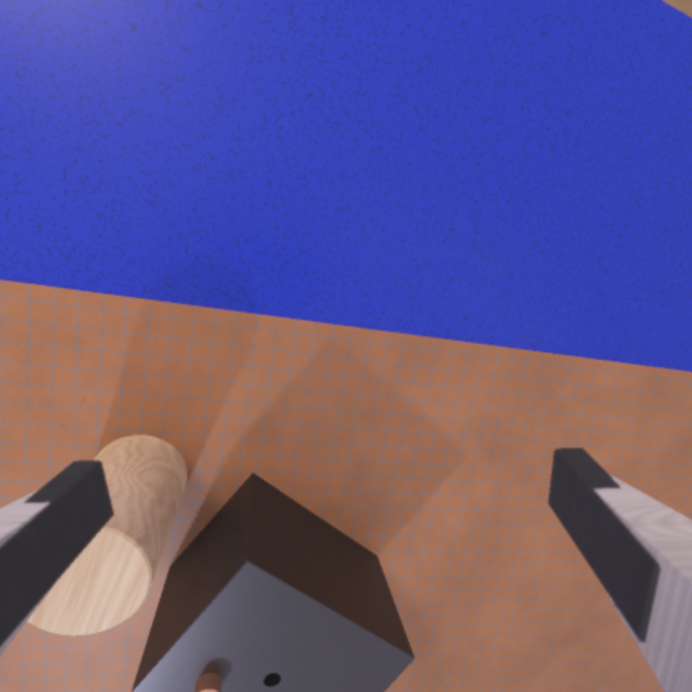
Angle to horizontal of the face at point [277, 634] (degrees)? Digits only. 0
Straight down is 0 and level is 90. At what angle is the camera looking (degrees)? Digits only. 16
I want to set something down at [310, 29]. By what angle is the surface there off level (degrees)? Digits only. 0
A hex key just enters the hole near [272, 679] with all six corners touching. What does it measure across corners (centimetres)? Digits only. 0.8
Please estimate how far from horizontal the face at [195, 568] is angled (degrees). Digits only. 90
